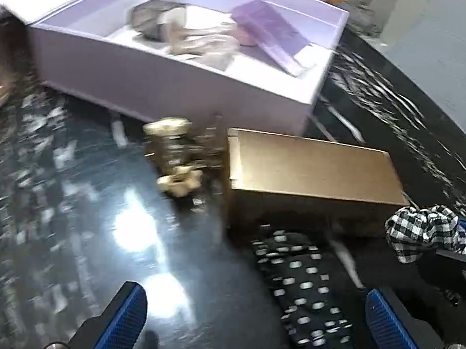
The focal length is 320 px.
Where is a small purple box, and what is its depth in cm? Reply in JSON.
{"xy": [276, 37], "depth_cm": 26.2}
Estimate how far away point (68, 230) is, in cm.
15.3
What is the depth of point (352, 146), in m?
0.181
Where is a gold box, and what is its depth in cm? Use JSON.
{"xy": [282, 180], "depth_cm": 15.1}
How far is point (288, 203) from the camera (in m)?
0.152
